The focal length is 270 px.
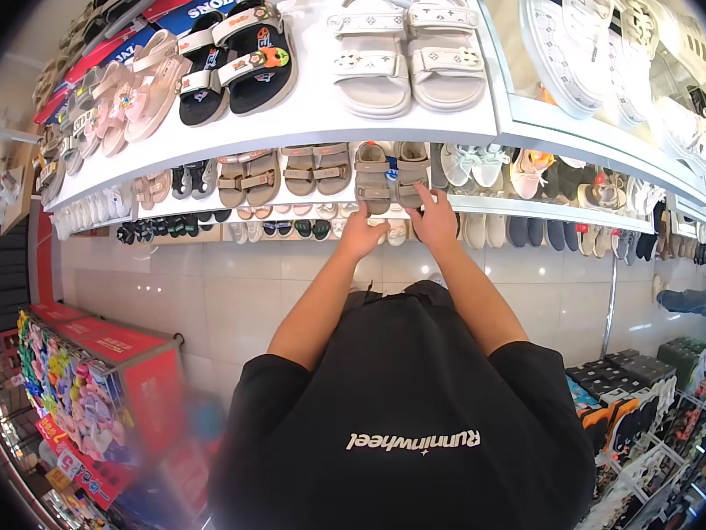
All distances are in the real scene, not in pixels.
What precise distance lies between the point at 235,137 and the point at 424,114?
0.196m

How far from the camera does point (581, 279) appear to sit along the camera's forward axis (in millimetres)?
1405

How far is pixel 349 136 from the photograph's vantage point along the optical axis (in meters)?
0.249

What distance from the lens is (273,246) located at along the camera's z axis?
1530mm

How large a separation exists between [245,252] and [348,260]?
1277 millimetres

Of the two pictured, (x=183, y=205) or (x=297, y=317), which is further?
(x=183, y=205)

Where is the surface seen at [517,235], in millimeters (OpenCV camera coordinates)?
(759, -136, 1087)

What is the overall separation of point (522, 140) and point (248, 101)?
287 mm

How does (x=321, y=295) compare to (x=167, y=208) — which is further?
(x=167, y=208)

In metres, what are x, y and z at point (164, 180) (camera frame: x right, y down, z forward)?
(-0.615, -0.272, 0.691)

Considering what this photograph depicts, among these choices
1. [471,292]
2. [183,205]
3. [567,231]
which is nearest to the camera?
[471,292]

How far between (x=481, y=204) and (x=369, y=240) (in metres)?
0.451

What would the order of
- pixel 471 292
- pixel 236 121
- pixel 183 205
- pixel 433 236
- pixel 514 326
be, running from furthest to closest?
1. pixel 183 205
2. pixel 433 236
3. pixel 471 292
4. pixel 514 326
5. pixel 236 121

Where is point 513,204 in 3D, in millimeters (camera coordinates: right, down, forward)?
(571, -219, 831)

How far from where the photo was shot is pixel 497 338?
1.245 feet

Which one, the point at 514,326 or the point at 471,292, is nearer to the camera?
the point at 514,326

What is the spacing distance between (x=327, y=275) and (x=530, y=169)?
66.1cm

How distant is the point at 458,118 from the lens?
0.713ft

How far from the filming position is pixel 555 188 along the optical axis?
950 mm

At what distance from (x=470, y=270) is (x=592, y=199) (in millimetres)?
707

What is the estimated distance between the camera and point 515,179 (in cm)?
71.4

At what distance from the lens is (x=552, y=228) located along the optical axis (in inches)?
42.98

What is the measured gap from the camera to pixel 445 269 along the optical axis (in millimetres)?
502
